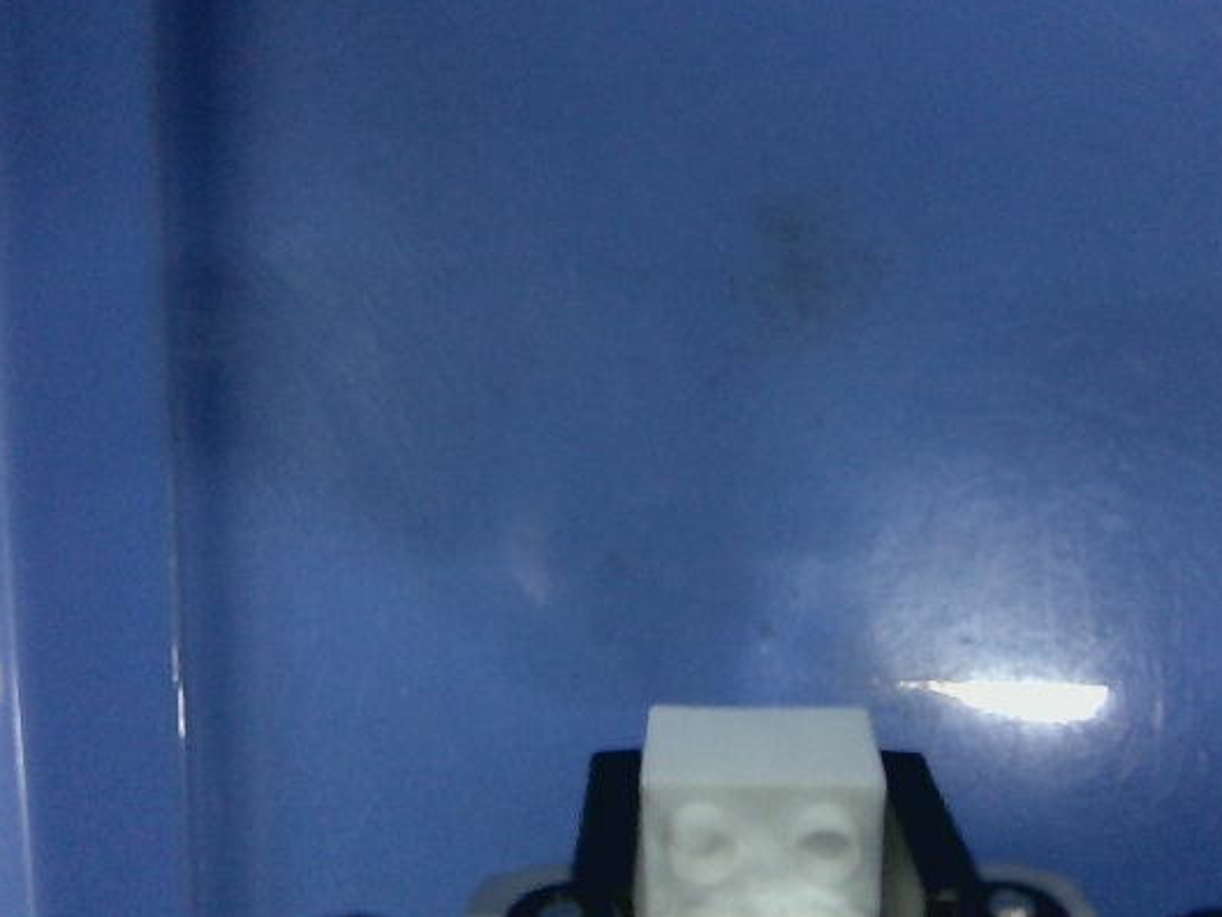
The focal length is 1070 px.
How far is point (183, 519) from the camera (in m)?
0.191
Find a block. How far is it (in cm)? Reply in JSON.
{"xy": [762, 800], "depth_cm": 13.5}
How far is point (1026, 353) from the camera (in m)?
0.189
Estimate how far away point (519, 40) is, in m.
0.180
